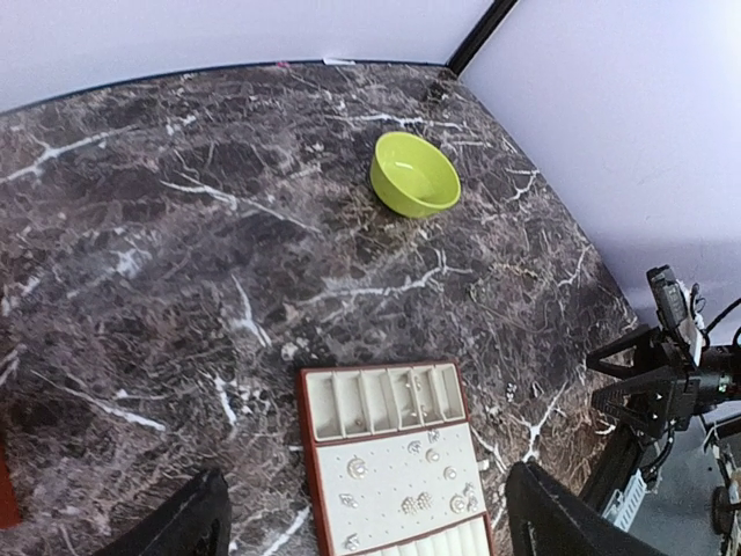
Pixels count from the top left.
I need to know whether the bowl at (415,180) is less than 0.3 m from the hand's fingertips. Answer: no
